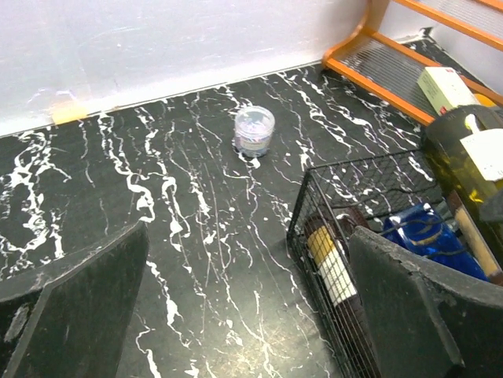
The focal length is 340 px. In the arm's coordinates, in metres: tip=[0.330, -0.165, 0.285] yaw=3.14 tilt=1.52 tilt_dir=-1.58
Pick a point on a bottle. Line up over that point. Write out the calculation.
Bottle: at (476, 153)
Spot straight below the gripper: (227, 359)
Error right in the picture ~ 0.195 m
Error up in the picture ~ 0.116 m
Picture right, in the arm's axes = (cos(yaw), sin(yaw)) = (cos(3.14), sin(3.14)) = (-1.000, 0.002)
Picture up, in the arm's axes = (-sin(yaw), cos(yaw)) = (-0.002, -1.000)
Move = error right * picture right + error up * picture up = 0.195 * (-1.000, 0.002) + 0.116 * (-0.002, -1.000) = (-0.195, -0.116) m
Goal = tip + move = (0.330, -0.165) + (-0.195, -0.116) = (0.135, -0.281) m
Length of the move = sqrt((-0.195)**2 + (-0.116)**2) = 0.227 m
Lined up to begin with (within 0.02 m)? 0.227 >= 0.02, so no
